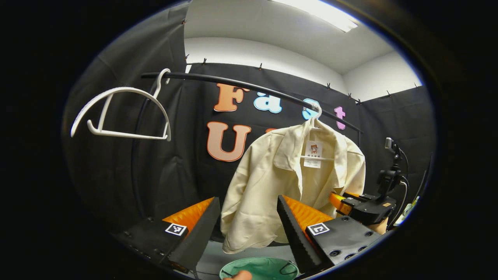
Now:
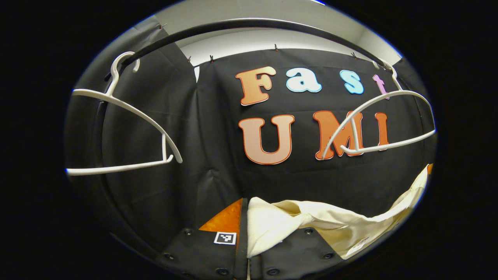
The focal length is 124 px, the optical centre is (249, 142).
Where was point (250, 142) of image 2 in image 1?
[213, 141]
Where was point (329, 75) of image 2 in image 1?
[293, 101]
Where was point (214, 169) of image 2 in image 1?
[179, 156]
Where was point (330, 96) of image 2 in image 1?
[286, 118]
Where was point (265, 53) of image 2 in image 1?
[249, 70]
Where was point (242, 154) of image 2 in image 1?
[204, 149]
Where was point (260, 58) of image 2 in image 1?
[243, 73]
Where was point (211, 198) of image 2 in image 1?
[172, 180]
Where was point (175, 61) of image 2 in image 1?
[175, 57]
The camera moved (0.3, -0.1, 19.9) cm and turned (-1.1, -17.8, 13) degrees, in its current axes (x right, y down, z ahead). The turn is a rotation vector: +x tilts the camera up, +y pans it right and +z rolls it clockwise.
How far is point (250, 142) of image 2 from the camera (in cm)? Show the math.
Match in image 1: (213, 141)
Lens distortion: small
Without the rotation = (213, 141) rotated by (1.1, 17.8, -13) degrees = (253, 142)
Parallax in x = 253 - 250 = 3 px, too small to triangulate
Depth by eye ≈ 71.0 cm
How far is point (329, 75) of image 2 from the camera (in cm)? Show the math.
Match in image 1: (293, 101)
Lens distortion: too large to triangulate
Depth by eye ≈ 56.9 cm
